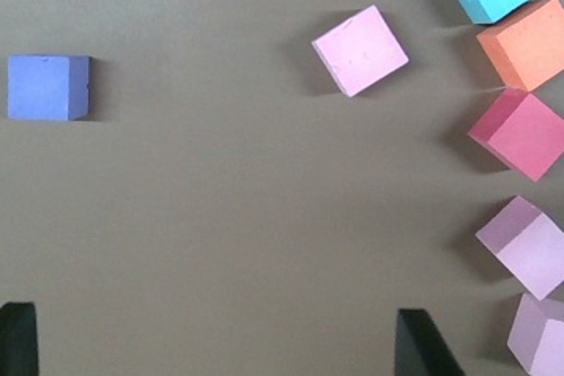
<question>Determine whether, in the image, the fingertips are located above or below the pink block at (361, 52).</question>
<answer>Below</answer>
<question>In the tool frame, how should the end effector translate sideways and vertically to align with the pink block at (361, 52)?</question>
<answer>Right by 10.4 centimeters, up by 8.0 centimeters</answer>
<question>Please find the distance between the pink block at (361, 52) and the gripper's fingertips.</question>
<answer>Around 41.2 centimeters</answer>
